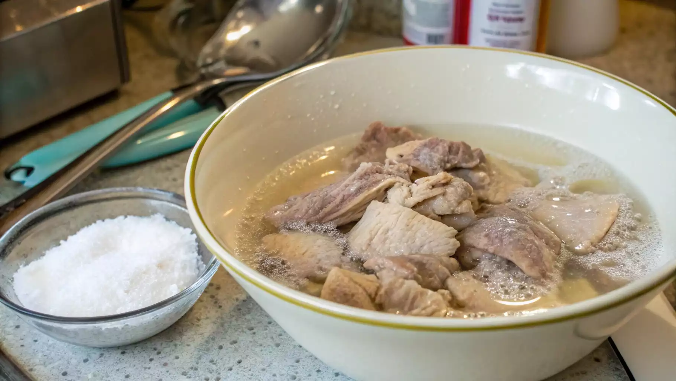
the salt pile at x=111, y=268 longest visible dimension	3.4 inches
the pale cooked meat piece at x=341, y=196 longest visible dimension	2.7 inches
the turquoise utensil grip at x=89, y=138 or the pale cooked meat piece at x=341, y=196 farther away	the turquoise utensil grip
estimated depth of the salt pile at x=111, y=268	15.4 inches
